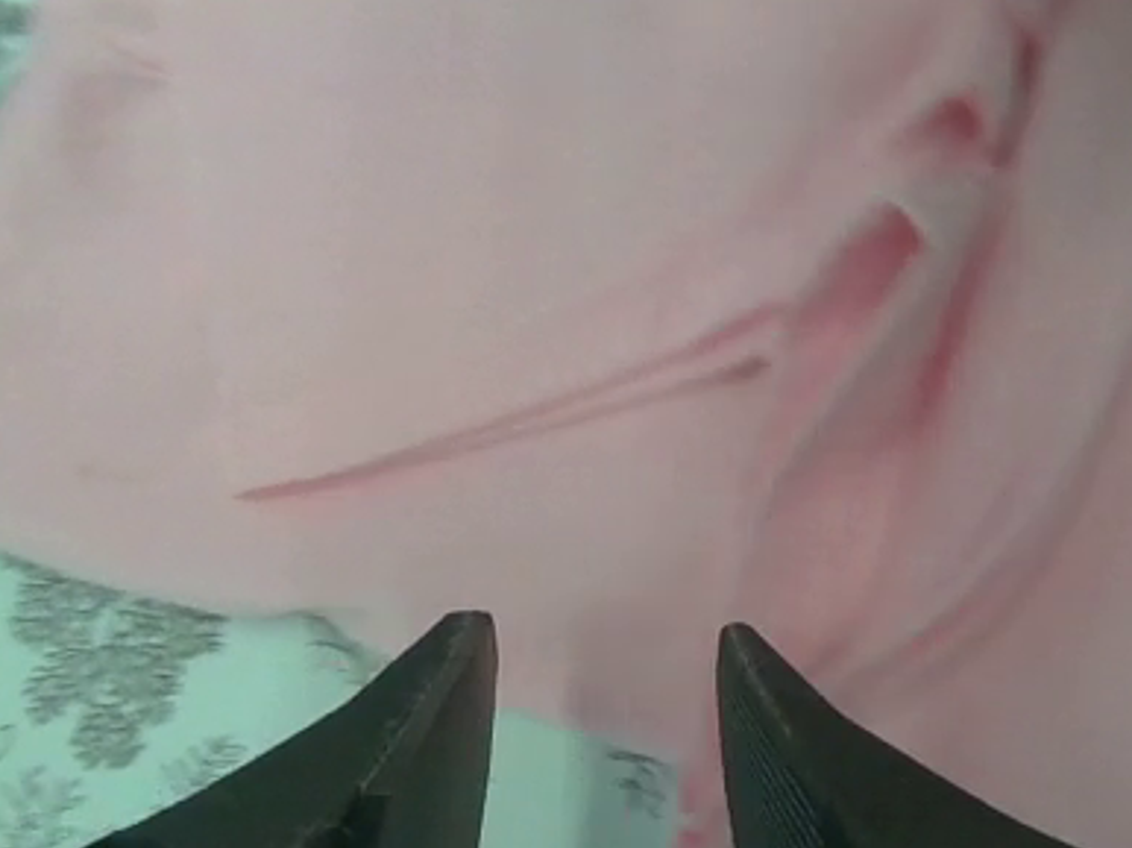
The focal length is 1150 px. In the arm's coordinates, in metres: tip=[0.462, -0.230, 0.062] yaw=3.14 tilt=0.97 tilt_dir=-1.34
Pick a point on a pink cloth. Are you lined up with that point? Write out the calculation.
Pink cloth: pixel (614, 218)
Spot straight below the gripper: (685, 628)
Error right in the image ≈ -0.010 m
Error up in the image ≈ 0.067 m
Image right, in the arm's axes = (cos(yaw), sin(yaw)) = (cos(3.14), sin(3.14)) = (-1.000, 0.002)
Image up, in the arm's axes = (-sin(yaw), cos(yaw)) = (-0.002, -1.000)
Move = error right * image right + error up * image up = -0.010 * (-1.000, 0.002) + 0.067 * (-0.002, -1.000) = (0.010, -0.067) m
Goal = tip + move = (0.462, -0.230) + (0.010, -0.067) = (0.472, -0.297) m
Length of the move = sqrt(0.010^2 + (-0.067)^2) = 0.068 m
Lined up (within 0.02 m)? 0.068 >= 0.02, so no
